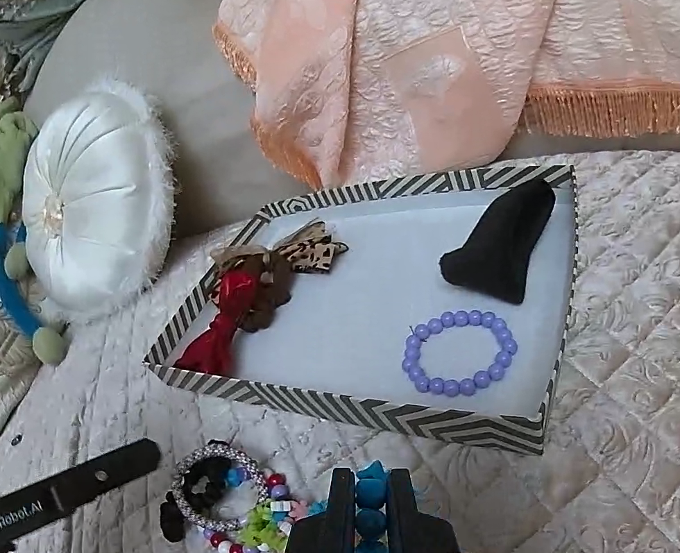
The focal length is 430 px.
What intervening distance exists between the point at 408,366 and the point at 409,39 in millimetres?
325

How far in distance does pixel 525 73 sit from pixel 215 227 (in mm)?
523

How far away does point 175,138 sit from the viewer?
599mm

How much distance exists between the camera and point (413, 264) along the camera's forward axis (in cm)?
33.5

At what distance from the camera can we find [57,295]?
0.602 metres

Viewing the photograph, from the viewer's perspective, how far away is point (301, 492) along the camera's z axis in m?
0.222

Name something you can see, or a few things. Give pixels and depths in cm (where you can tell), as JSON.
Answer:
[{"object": "round white satin cushion", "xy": [93, 215], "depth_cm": 52.7}, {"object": "folded black cloth", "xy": [502, 250], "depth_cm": 26.0}, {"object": "shallow striped box", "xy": [357, 413], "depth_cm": 22.2}, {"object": "lilac bead bracelet", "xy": [459, 354]}, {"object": "peach fringed throw", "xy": [495, 21], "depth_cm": 31.8}]

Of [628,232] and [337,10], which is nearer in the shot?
[628,232]

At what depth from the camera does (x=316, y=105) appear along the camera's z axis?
0.454 meters

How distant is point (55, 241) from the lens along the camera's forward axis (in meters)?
0.579

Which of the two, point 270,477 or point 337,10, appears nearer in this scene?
point 270,477

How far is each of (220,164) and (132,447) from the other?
49.9 cm

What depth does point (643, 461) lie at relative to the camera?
148 millimetres

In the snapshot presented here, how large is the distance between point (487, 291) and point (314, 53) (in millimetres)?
312

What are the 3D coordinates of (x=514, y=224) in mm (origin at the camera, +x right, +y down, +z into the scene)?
(114, -39, 269)

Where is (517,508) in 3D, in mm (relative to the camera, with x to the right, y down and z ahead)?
(82, 103, 162)

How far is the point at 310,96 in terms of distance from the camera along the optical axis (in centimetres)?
44.5

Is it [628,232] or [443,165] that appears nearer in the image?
[628,232]
